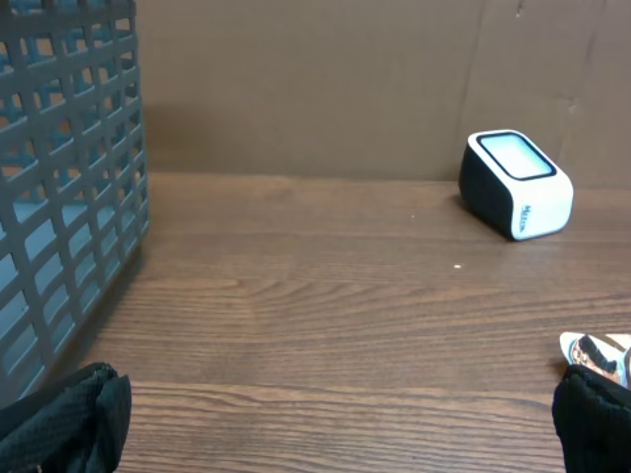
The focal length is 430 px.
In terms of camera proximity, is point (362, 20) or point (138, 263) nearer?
point (138, 263)

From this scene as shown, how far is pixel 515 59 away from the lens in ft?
1.737

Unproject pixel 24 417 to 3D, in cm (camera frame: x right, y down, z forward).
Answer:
(-4.6, 2.9, 6.8)

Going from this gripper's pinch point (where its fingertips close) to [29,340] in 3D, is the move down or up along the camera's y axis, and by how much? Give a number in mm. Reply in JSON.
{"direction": "down", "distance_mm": 24}

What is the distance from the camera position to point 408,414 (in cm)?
28.1

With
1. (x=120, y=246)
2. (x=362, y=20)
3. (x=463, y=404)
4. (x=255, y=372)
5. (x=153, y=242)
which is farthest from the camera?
(x=362, y=20)

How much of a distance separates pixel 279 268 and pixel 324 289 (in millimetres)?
55

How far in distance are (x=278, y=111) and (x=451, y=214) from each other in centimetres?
27.0

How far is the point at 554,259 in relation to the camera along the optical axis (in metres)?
0.442

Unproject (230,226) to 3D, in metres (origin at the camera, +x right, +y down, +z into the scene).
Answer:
(-0.097, -0.011, 0.495)

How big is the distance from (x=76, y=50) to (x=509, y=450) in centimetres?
36.9

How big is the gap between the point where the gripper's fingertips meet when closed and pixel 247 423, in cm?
20.5

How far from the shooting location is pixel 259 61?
555 millimetres

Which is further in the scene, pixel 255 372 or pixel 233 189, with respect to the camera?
pixel 233 189

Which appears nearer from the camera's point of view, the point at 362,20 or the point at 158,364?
the point at 158,364

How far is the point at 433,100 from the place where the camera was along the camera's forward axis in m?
0.563

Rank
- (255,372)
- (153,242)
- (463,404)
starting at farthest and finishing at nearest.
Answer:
1. (153,242)
2. (255,372)
3. (463,404)

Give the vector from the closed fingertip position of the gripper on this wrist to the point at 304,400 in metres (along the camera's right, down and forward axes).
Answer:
(-0.009, 0.078, 0.196)

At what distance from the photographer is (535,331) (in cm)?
34.8

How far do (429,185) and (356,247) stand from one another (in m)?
0.201

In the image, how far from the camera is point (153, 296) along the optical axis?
38.5 centimetres

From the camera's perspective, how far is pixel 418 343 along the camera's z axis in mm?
336

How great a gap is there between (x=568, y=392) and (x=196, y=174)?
600mm

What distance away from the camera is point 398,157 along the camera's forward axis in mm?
605

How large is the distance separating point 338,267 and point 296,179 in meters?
0.224

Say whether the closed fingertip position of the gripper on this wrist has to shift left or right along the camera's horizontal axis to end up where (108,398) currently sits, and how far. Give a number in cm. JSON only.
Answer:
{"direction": "left", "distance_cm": 4.4}

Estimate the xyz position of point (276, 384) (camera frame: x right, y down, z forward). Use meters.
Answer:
(-0.027, 0.105, 0.303)
